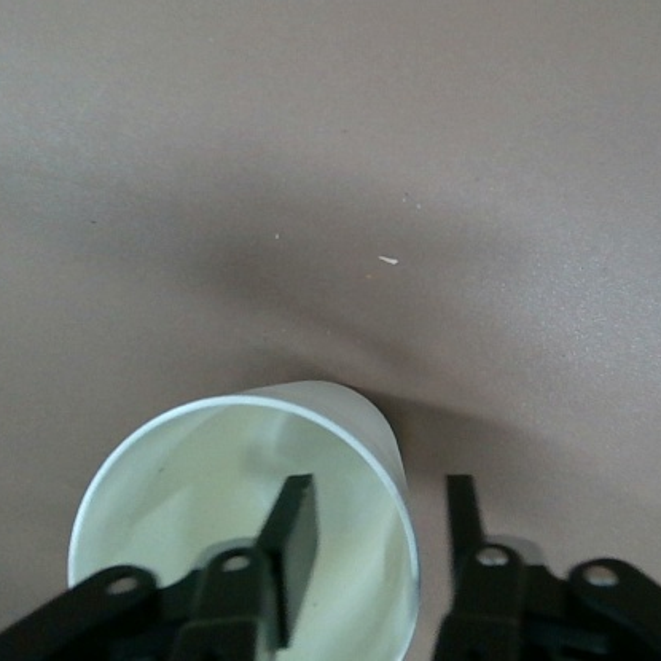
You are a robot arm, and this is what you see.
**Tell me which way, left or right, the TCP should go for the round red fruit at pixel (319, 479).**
I can't spot any round red fruit.

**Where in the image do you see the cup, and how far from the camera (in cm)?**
(201, 478), 18.1 centimetres

